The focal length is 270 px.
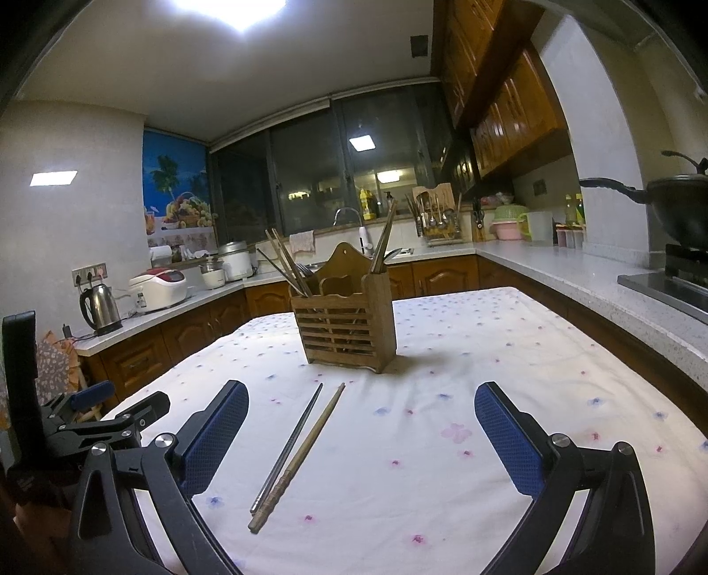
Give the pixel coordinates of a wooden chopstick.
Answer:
(301, 456)

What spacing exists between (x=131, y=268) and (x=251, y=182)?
4.513ft

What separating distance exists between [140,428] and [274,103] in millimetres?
2512

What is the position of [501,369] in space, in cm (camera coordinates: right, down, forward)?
(17.9, 8.2, 30.5)

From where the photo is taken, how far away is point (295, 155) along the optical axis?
2074mm

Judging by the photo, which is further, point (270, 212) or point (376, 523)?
point (270, 212)

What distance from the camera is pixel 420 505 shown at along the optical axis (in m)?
0.154

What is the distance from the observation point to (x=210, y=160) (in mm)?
2143

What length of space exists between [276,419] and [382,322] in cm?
19.2

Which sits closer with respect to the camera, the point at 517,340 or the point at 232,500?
the point at 232,500

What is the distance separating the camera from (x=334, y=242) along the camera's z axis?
78.65 inches

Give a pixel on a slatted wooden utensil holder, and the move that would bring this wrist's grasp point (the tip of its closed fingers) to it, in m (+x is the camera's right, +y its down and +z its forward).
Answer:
[348, 330], offset (-0.018, 0.001, 0.255)

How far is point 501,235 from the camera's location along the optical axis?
155.2 cm

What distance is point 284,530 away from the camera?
14.3cm

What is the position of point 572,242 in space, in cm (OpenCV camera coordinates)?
(84.4, -24.3, 81.8)

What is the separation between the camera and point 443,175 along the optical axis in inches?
73.78

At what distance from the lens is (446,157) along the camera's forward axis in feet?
6.024

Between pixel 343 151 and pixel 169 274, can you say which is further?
pixel 343 151

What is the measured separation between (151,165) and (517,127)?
7.978 ft
